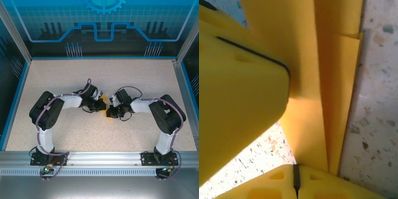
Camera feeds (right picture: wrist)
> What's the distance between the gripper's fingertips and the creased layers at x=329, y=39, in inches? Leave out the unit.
2.3
